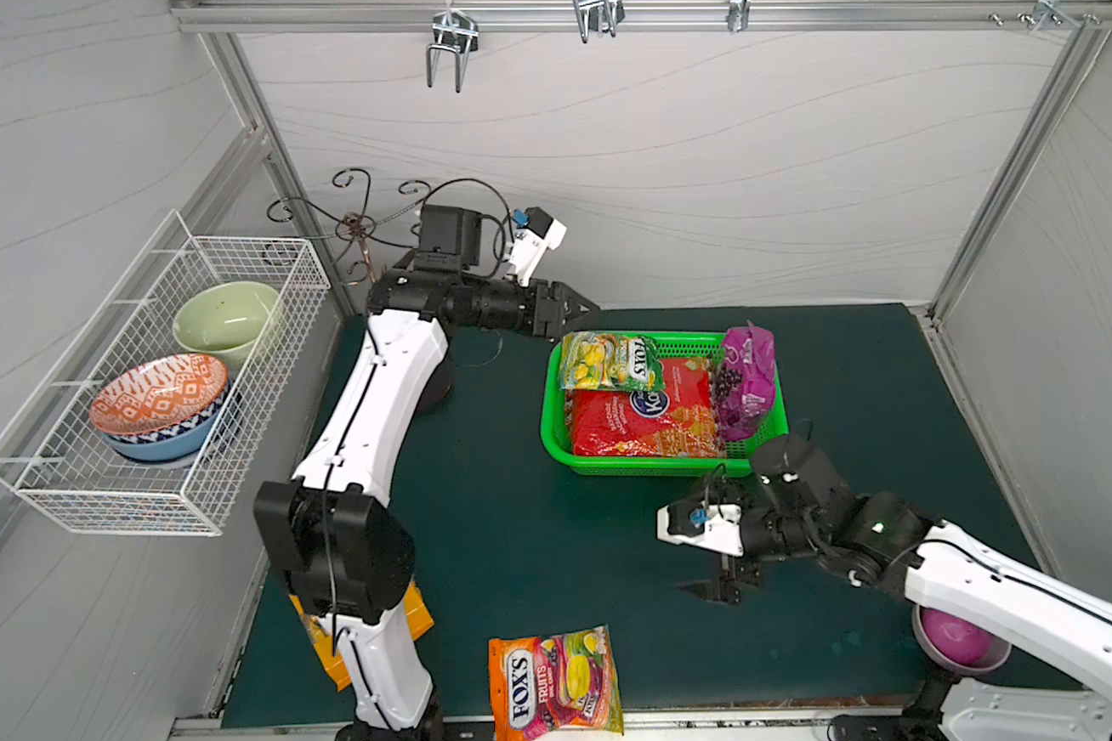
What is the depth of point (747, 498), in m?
0.698
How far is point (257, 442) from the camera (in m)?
0.663
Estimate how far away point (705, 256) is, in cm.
120.2
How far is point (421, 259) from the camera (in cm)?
64.7
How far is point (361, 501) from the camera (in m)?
0.466
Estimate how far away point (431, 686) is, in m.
0.671
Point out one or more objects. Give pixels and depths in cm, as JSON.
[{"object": "orange Fox's candy bag", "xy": [541, 685], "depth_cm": 78.2}, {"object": "blue bowl", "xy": [180, 438], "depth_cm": 58.2}, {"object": "orange patterned bowl", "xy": [148, 394], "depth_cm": 64.2}]
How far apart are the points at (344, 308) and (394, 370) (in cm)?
78.3
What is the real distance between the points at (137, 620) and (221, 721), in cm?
17.5
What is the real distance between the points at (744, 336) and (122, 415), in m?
0.788
